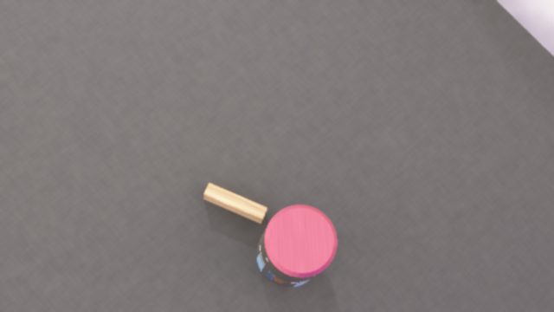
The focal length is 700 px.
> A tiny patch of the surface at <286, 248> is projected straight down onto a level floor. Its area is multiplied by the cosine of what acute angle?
0°.
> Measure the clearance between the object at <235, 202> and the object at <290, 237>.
0.011 m.
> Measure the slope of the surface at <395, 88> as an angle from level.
0°.
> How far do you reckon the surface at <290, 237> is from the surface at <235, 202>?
0.112 m.
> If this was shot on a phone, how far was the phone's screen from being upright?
73°.
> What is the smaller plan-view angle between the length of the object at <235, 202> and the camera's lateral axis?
22°.
